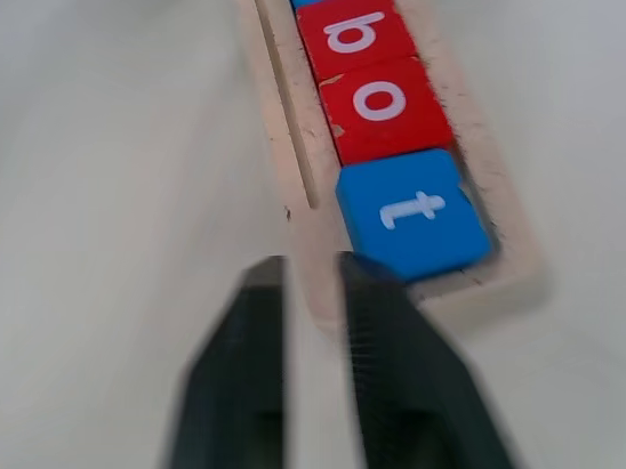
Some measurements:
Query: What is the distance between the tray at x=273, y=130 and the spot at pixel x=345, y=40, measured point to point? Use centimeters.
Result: 3.5 centimeters
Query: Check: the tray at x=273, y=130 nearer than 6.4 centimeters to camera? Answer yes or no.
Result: No
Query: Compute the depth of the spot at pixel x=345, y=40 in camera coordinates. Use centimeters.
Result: 13.6 centimeters
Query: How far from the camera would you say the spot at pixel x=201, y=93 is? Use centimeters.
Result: 16.3 centimeters
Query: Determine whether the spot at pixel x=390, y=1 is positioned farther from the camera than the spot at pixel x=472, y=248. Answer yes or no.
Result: Yes
